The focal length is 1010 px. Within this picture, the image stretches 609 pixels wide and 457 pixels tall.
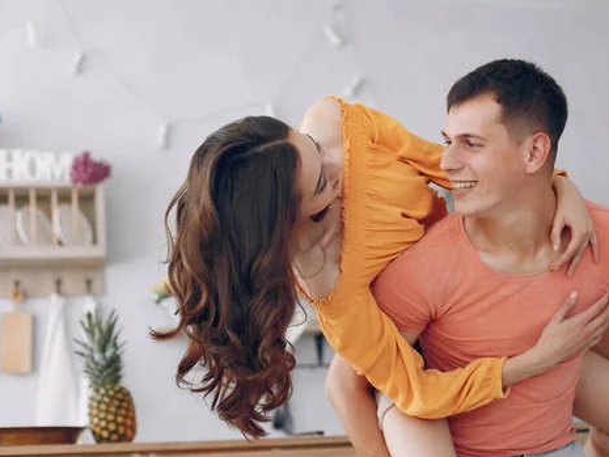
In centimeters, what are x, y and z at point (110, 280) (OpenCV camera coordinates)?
(-86, 23, 452)

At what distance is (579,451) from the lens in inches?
82.2

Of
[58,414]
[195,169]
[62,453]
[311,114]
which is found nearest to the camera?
[195,169]

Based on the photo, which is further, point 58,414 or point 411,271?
point 58,414

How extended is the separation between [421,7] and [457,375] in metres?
3.40

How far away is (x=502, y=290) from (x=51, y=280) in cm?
296

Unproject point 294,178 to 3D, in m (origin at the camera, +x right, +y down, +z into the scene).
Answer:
(-0.02, -0.08, 1.72)

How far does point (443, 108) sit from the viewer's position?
15.9 feet

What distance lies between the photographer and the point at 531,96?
6.22 ft

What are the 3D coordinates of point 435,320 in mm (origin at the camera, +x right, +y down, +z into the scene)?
(255, 179, 1963)

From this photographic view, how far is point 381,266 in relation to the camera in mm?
1922

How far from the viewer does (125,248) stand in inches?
179

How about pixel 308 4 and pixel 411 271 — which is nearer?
pixel 411 271

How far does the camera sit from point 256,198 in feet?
5.57

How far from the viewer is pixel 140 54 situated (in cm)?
470

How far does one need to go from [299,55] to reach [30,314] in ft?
5.64

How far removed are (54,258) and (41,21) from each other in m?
1.14

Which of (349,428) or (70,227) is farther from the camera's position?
(70,227)

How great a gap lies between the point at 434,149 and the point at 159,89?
111 inches

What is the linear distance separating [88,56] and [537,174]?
316 centimetres

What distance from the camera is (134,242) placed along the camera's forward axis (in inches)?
179

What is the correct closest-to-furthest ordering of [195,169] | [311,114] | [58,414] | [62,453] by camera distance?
[195,169] → [311,114] → [62,453] → [58,414]

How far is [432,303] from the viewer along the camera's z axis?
6.28 feet
